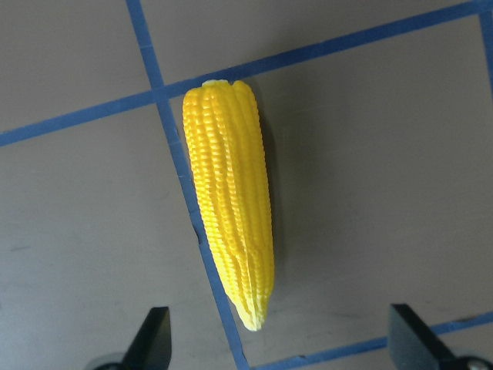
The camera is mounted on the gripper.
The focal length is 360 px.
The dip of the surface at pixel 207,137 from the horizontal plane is 17°.
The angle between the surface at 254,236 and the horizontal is 31°.
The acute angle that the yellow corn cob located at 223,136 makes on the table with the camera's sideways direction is 82°.
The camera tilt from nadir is 10°.
